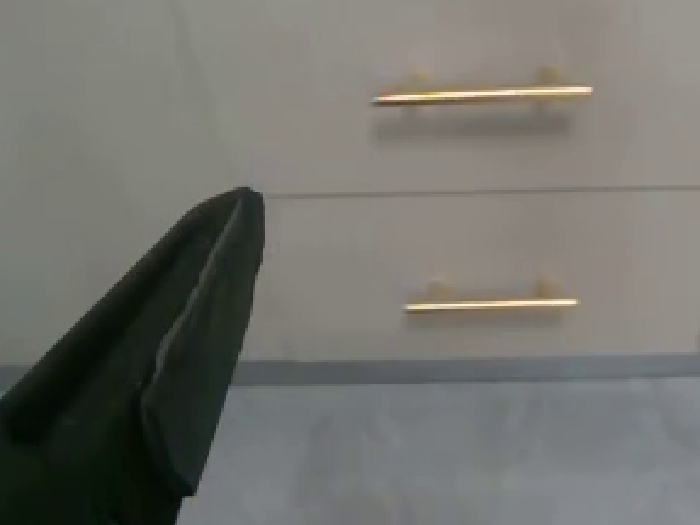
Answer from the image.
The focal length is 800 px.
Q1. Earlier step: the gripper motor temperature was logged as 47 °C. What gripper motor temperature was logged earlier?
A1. 47 °C

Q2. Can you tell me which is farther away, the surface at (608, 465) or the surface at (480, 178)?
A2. surface at (608, 465)

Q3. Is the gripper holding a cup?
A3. No, the gripper isn't holding a cup.

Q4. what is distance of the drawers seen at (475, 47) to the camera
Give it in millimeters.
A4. 550

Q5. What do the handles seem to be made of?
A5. Gold-coloured metal

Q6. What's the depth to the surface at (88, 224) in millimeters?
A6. 729

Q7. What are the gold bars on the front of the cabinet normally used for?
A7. Pulling drawers open

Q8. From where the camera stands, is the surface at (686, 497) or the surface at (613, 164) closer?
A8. surface at (613, 164)

